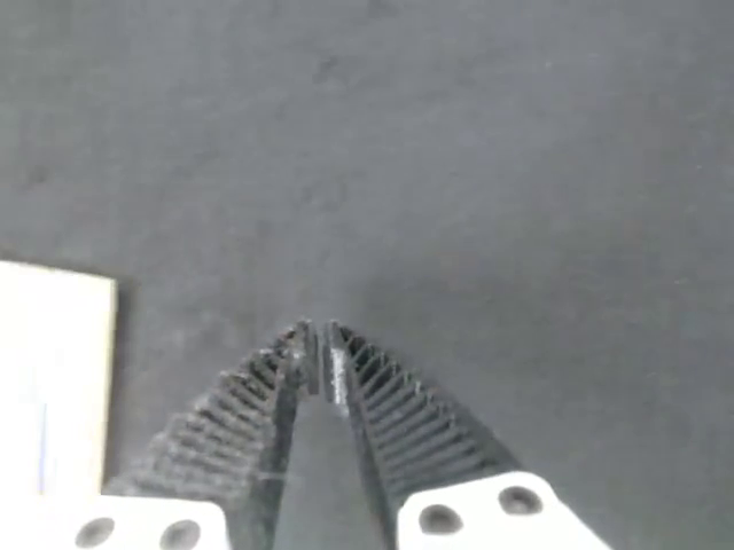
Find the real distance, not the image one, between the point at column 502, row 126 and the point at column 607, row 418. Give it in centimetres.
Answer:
8.8 cm
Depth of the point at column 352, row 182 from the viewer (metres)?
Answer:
0.133 m
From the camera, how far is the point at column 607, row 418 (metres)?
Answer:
0.149 m
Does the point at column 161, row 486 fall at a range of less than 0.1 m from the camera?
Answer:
yep
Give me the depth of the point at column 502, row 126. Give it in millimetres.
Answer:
133 mm
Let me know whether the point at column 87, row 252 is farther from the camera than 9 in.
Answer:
nope
